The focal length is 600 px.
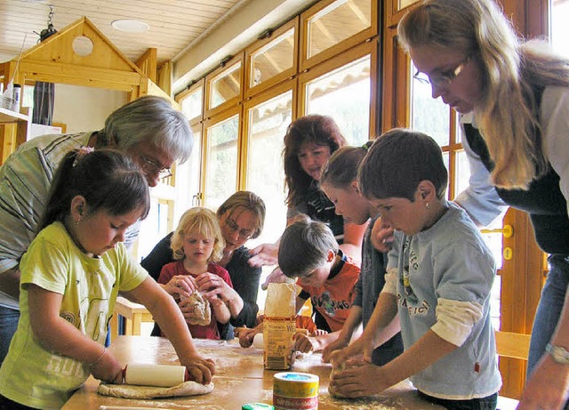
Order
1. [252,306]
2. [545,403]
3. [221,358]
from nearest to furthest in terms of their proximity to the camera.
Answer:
[545,403] < [221,358] < [252,306]

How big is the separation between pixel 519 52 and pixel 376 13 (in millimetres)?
2852

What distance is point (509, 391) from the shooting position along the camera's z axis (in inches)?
116

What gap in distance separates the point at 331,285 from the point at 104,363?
3.40 ft

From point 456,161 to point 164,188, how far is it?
3527mm

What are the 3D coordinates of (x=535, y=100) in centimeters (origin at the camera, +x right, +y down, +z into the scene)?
(52, -22, 124)

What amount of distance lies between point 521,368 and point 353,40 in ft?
8.13

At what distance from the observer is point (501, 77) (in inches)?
48.5

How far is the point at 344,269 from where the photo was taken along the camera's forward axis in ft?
7.08

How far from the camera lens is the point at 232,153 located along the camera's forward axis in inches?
257

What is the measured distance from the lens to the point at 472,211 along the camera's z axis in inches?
63.5

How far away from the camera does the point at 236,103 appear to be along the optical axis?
20.6 ft

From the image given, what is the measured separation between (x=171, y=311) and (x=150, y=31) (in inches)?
222

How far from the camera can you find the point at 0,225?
1.54 meters

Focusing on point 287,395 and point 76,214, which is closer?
point 287,395

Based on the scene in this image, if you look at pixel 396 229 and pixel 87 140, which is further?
pixel 87 140

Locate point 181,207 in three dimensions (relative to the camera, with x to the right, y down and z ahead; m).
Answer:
(-1.32, 0.03, 7.68)

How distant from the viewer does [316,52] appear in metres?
4.88

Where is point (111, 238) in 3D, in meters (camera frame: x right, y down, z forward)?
(-0.39, 0.08, 1.36)

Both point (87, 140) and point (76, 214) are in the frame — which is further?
point (87, 140)

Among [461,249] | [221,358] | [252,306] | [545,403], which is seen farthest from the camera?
[252,306]

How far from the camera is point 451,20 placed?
128 centimetres

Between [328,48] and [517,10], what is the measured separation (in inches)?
73.4
